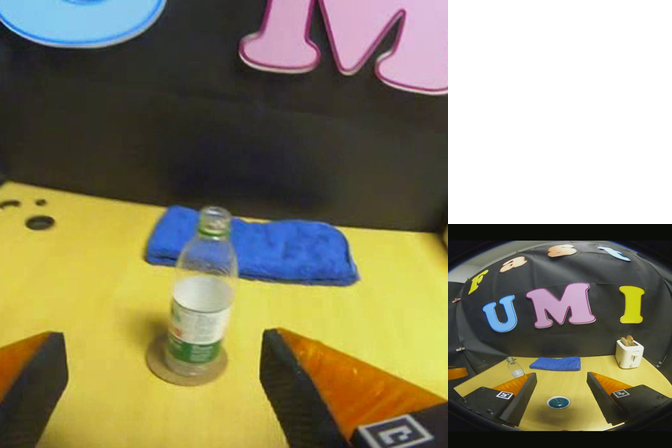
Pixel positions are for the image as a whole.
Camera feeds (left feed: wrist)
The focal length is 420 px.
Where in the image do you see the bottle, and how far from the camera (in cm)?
(199, 307), 37.4 cm

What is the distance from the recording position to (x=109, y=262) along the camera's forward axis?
59.1 centimetres

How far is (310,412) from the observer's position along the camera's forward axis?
0.348 ft

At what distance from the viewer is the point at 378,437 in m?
0.081

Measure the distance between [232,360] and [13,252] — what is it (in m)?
0.364

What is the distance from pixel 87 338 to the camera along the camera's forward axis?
455mm

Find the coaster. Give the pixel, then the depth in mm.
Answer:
(173, 378), 425 mm

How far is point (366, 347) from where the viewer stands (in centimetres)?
50.9

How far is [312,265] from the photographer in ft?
2.064

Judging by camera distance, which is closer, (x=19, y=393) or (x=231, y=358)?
(x=19, y=393)

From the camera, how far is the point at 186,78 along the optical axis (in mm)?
558

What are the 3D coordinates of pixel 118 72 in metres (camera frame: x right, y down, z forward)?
(-0.152, -0.249, 0.547)

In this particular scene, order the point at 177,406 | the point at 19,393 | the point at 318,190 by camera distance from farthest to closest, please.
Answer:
the point at 318,190 > the point at 177,406 > the point at 19,393

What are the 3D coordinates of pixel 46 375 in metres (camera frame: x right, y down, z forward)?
(-0.059, 0.064, 0.127)

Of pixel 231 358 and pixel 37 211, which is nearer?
pixel 231 358

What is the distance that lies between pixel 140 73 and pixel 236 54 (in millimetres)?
145

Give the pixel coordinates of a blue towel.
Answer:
(253, 250)

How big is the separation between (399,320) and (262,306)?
8.33 inches

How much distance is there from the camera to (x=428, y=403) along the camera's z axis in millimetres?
99

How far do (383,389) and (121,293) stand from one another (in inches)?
18.52
